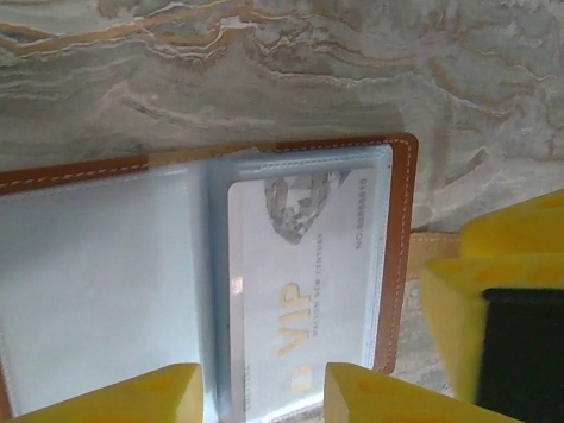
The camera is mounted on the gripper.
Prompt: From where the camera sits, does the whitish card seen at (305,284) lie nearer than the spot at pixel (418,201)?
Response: yes

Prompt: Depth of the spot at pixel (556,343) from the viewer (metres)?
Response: approx. 0.098 meters

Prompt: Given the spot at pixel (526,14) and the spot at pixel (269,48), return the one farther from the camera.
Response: the spot at pixel (526,14)

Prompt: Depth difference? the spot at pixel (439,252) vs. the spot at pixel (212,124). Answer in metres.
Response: approx. 0.061 meters

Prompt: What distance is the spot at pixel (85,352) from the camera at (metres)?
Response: approx. 0.127 meters

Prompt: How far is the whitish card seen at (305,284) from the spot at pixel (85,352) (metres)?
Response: approx. 0.072 meters

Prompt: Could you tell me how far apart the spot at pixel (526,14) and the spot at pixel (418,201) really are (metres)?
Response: approx. 0.085 meters

